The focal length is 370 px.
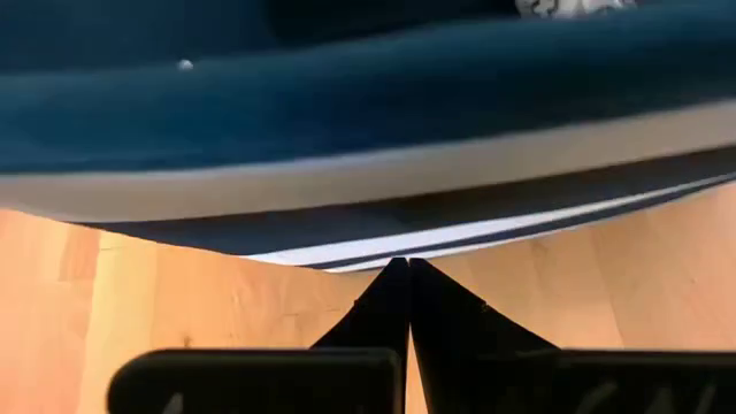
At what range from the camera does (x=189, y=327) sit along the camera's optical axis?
0.877 ft

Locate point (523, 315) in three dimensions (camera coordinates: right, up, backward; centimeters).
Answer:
(11.3, -7.9, -27.2)

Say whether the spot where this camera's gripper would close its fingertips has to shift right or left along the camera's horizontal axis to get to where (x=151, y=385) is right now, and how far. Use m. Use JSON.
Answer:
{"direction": "left", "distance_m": 0.032}

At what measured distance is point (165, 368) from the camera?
0.035 meters

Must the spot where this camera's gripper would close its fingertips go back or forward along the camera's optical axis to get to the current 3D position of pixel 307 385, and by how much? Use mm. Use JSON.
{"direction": "back", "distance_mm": 74}

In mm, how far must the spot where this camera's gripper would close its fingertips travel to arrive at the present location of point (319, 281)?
177

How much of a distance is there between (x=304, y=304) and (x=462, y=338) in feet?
0.729

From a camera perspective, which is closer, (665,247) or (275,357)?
(275,357)

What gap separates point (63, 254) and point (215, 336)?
0.141 metres

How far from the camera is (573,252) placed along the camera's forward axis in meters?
0.287

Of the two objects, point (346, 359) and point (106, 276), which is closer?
point (346, 359)

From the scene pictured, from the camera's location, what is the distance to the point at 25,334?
10.58 inches

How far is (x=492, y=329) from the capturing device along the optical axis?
64 mm

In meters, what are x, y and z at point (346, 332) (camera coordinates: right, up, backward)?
(-0.004, -0.021, -0.063)

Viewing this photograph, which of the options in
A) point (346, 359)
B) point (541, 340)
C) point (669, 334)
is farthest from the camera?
point (669, 334)

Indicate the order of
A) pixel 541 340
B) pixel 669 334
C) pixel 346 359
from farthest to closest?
1. pixel 669 334
2. pixel 541 340
3. pixel 346 359

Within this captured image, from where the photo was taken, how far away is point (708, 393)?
35 mm

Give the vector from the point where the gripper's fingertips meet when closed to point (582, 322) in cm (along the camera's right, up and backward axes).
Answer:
(14.5, -6.5, -16.1)

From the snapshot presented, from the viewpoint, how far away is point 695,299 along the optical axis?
0.274m

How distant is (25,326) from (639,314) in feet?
1.481

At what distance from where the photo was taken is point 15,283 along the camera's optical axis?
0.281m

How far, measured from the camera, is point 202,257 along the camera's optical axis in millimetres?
284

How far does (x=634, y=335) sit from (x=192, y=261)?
0.331 meters

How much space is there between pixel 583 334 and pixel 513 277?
0.201 feet

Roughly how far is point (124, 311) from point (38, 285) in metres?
0.073

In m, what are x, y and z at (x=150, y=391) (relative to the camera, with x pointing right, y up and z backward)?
(-0.021, -0.018, -0.036)
